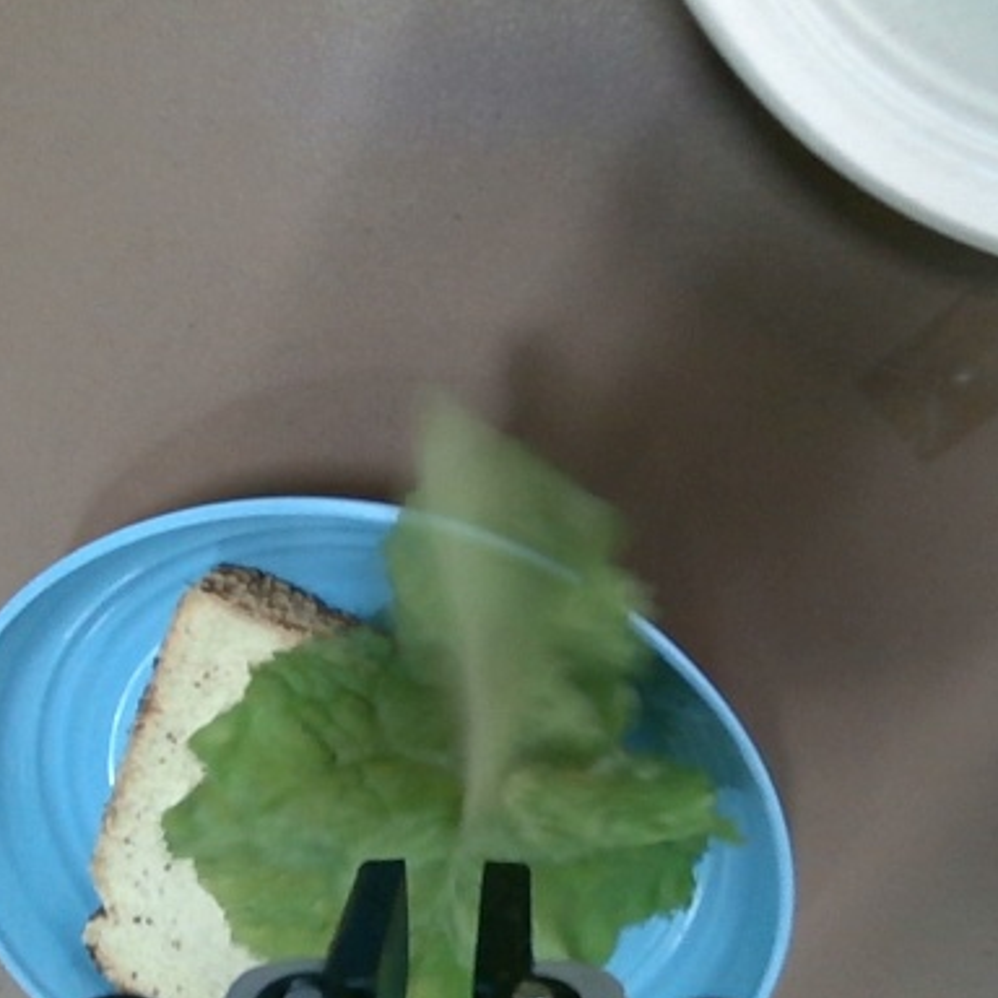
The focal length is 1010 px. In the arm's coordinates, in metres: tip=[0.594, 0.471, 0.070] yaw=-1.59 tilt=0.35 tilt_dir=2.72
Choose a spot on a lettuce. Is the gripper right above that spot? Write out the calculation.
Lettuce: at (448, 739)
Spot straight below the gripper: (477, 815)
Error right in the image ≈ -0.008 m
Error up in the image ≈ 0.009 m
Image right, in the arm's axes = (cos(yaw), sin(yaw)) = (cos(-1.59), sin(-1.59)) = (-0.019, -1.000)
Image up, in the arm's axes = (-sin(yaw), cos(yaw)) = (1.000, -0.019)
Move = error right × image right + error up × image up = -0.008 × (-0.019, -1.000) + 0.009 × (1.000, -0.019) = (0.009, 0.008) m
New position = tip + move = (0.594, 0.471) + (0.009, 0.008) = (0.603, 0.479) m
Distance to move = √(0.009² + 0.008²) = 0.012 m
Lined up (within 0.02 m)? 0.012 < 0.02, so yes
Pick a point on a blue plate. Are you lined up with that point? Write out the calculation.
Blue plate: at (37, 713)
Spot straight below the gripper: (477, 815)
Error right in the image ≈ -0.106 m
Error up in the image ≈ -0.003 m
Image right, in the arm's axes = (cos(yaw), sin(yaw)) = (cos(-1.59), sin(-1.59)) = (-0.019, -1.000)
Image up, in the arm's axes = (-sin(yaw), cos(yaw)) = (1.000, -0.019)
Move = error right × image right + error up × image up = -0.106 × (-0.019, -1.000) + (-0.003) × (1.000, -0.019) = (-0.001, 0.106) m
New position = tip + move = (0.594, 0.471) + (-0.001, 0.106) = (0.593, 0.577) m
Distance to move = √((-0.001)² + 0.106²) = 0.106 m
Lined up (within 0.02 m)? 0.106 ≥ 0.02, so no
